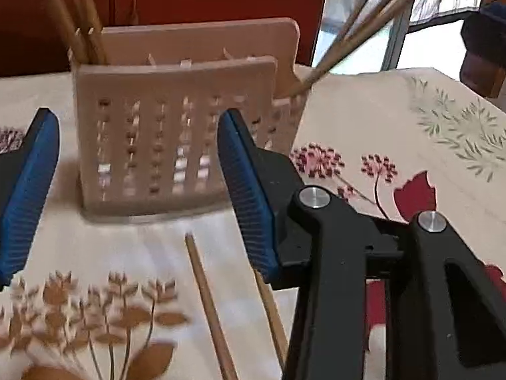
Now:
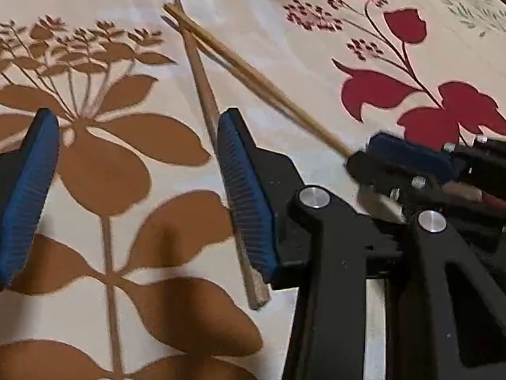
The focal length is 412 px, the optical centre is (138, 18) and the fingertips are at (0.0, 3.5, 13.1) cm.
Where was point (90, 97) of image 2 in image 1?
[115, 374]
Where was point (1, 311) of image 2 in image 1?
out of view
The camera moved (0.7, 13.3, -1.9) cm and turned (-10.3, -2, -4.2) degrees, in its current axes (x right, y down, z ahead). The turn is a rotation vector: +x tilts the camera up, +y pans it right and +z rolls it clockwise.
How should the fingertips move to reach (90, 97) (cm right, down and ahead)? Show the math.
Match in image 1: (115, 374)
Lens distortion: too large to triangulate
Depth by eye ≈ 23.5 cm
Right of the camera = (x − centre x) × depth ÷ focal length = (90 − 138) × 23.5 ÷ 412 = -2.7 cm
Down from the camera = (y − centre y) × depth ÷ focal length = (97 − 18) × 23.5 ÷ 412 = 4.5 cm
From the fingertips = (right, down, depth) − fingertips = (-2.7, 4.5, 23.5) − (0.0, 3.5, 13.1) = (-2.7, 1.0, 10.4) cm
Between the fingers? no
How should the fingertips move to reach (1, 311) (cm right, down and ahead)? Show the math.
Match in image 1: out of view, so can't triangulate
Depth by eye ≈ 12.3 cm
Right of the camera ≈ -5.3 cm
Down from the camera ≈ 11.4 cm
From the fingertips = (right, down, depth) − fingertips = (-5.3, 11.4, 12.3) − (0.0, 3.5, 13.1) = (-5.3, 7.9, -0.8) cm
Between the fingers? no
